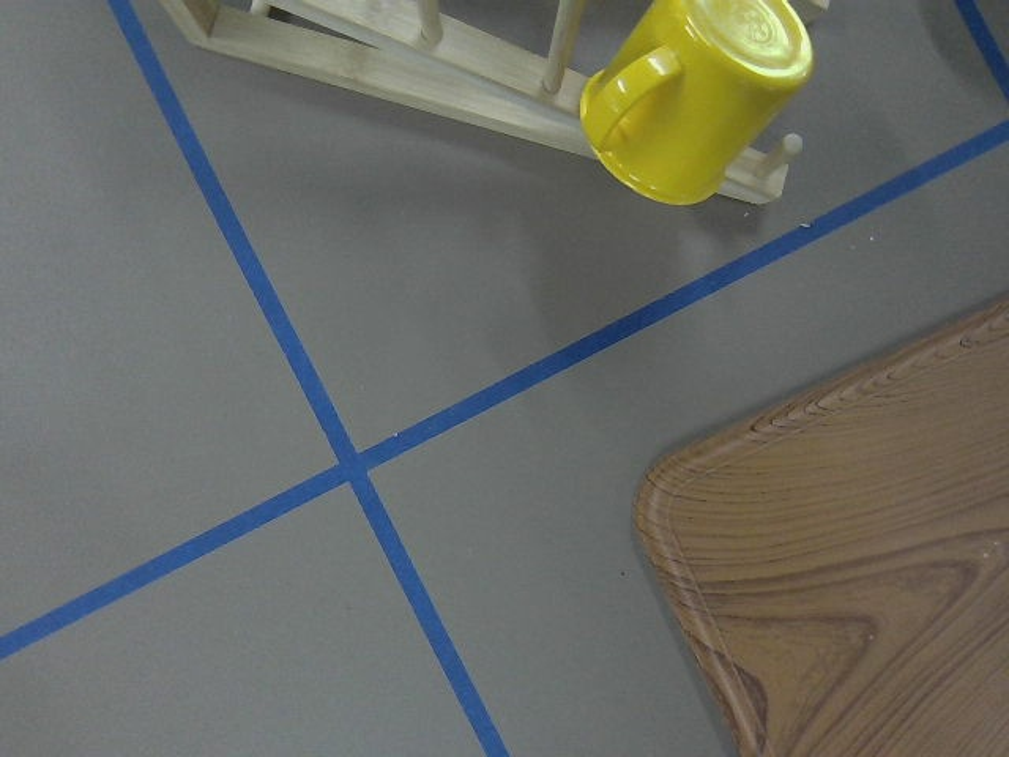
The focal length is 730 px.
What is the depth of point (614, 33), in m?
0.383
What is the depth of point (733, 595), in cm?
36.1
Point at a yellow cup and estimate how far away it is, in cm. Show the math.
Position in the image: (702, 74)
Edge pixels: (633, 32), (757, 134)
Size in pixels = √((757 - 633)² + (134 - 32)²) = 161 px
True size ≈ 6.5 cm
Depth = focal length × true size / size in pixels = 730 × 6.5 / 161 = 29.5 cm
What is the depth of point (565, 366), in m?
0.377
